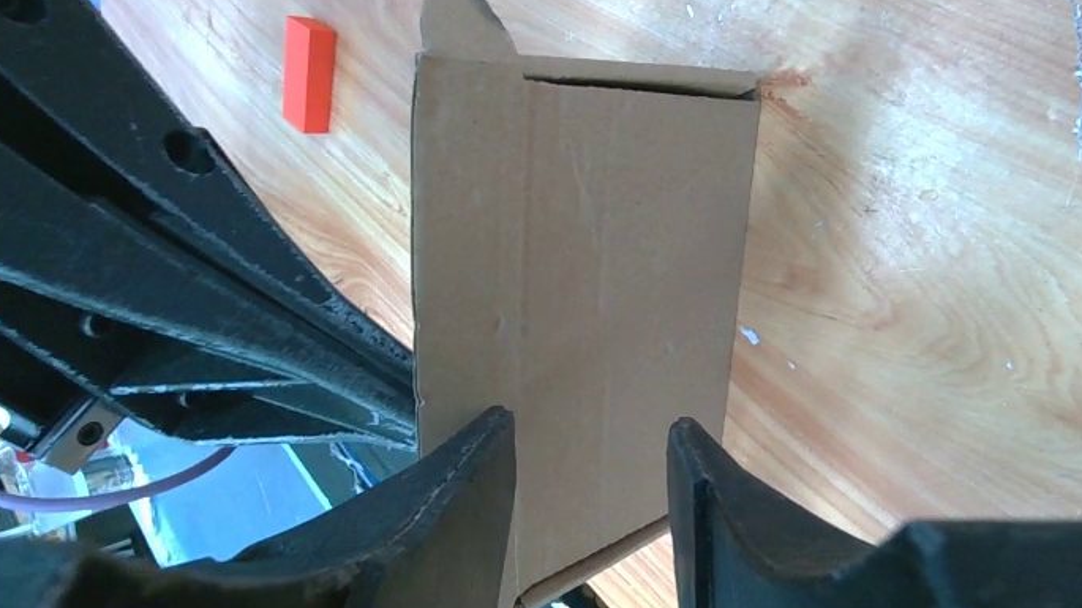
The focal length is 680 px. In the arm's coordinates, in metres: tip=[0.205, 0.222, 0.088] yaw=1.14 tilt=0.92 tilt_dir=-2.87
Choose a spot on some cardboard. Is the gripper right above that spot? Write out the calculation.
Cardboard: pixel (582, 157)
Going straight down, the gripper lands at: (758, 358)
Gap right in the image ≈ -0.004 m
Gap up in the image ≈ 0.057 m
Image right, in the arm's axes = (cos(yaw), sin(yaw)) = (cos(1.14), sin(1.14)) = (0.418, 0.909)
Image up, in the arm's axes = (-sin(yaw), cos(yaw)) = (-0.909, 0.418)
Move = gap right · image right + gap up · image up = -0.004 · (0.418, 0.909) + 0.057 · (-0.909, 0.418) = (-0.053, 0.020) m
Target = tip + move = (0.205, 0.222) + (-0.053, 0.020) = (0.152, 0.242) m
Distance to move = √((-0.053)² + 0.020²) = 0.057 m
Lined up (within 0.02 m)? 0.057 ≥ 0.02, so no
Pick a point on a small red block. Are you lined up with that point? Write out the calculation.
Small red block: pixel (313, 38)
Going straight down, the gripper lands at: (758, 358)
Gap right in the image ≈ -0.234 m
Gap up in the image ≈ 0.121 m
Image right, in the arm's axes = (cos(yaw), sin(yaw)) = (cos(1.14), sin(1.14)) = (0.418, 0.909)
Image up, in the arm's axes = (-sin(yaw), cos(yaw)) = (-0.909, 0.418)
Move = gap right · image right + gap up · image up = -0.234 · (0.418, 0.909) + 0.121 · (-0.909, 0.418) = (-0.208, -0.162) m
Target = tip + move = (0.205, 0.222) + (-0.208, -0.162) = (-0.003, 0.060) m
Distance to move = √((-0.208)² + (-0.162)²) = 0.264 m
Lined up (within 0.02 m)? 0.264 ≥ 0.02, so no
